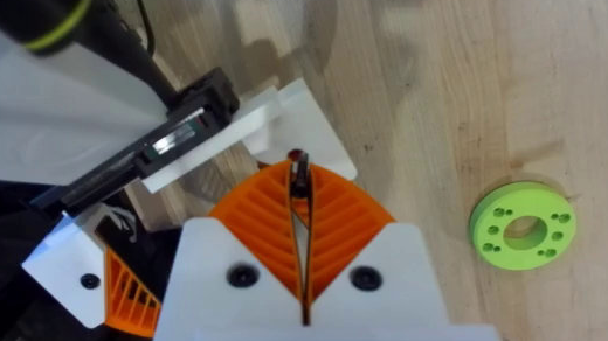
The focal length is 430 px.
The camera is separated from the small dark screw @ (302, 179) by 17 cm.
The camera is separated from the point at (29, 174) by 16 cm.
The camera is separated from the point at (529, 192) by 38 cm.
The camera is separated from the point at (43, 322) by 189 cm.
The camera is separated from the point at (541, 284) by 45 cm.
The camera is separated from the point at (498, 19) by 34 cm.
